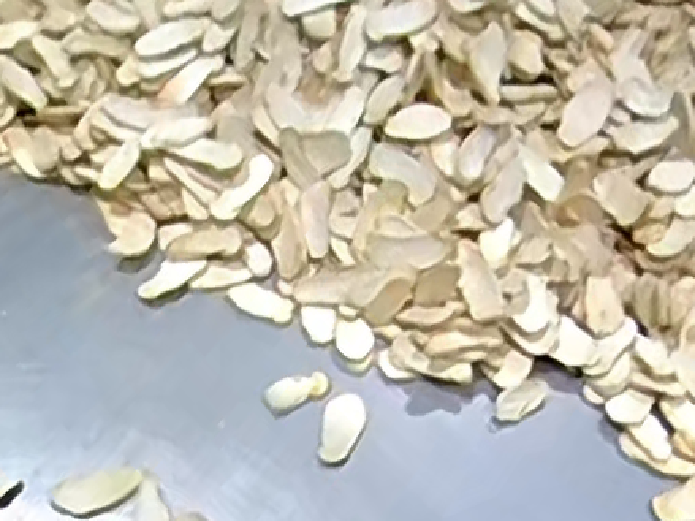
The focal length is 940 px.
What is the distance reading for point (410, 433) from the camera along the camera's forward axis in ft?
1.53

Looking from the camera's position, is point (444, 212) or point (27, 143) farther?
point (27, 143)

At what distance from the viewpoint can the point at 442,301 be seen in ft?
1.61

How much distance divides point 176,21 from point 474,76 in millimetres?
180

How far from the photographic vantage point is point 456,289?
48.4cm

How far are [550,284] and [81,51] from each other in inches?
11.68

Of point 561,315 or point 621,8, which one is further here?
point 621,8

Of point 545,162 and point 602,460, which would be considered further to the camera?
point 545,162

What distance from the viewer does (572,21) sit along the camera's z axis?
587 millimetres

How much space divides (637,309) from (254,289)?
20.2cm

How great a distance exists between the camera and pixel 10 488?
0.43m

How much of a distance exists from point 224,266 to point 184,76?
0.395 ft

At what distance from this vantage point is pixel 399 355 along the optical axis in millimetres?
483

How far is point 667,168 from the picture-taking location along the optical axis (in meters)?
0.52

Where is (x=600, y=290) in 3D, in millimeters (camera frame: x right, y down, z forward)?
(131, 16, 490)

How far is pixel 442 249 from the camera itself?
485 millimetres

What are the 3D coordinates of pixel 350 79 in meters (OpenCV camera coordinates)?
(0.002, -0.102, 0.533)

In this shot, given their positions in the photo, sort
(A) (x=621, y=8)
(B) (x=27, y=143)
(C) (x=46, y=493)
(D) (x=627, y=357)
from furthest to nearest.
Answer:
(A) (x=621, y=8), (B) (x=27, y=143), (D) (x=627, y=357), (C) (x=46, y=493)

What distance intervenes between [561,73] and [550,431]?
0.22 meters

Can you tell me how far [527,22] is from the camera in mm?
575

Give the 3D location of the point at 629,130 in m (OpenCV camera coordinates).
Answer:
(0.158, -0.073, 0.533)

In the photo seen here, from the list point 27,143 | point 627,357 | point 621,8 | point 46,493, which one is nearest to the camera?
point 46,493

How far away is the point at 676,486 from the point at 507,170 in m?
0.18
